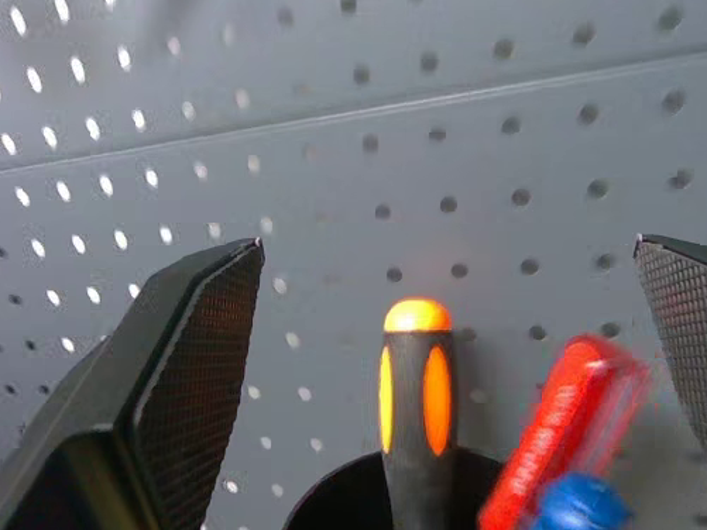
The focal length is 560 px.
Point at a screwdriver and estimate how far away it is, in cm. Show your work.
Pixel: (417, 379)
Edge pixels: (380, 418), (455, 418)
Apparent size = 455 − 380 = 75 px
Actual size ≈ 2.6 cm
Distance from the camera = focal length × actual size / apparent size = 560 × 2.6 / 75 = 19.4 cm
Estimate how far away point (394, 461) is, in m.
0.185
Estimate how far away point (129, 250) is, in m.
0.262
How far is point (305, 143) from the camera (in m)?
0.222
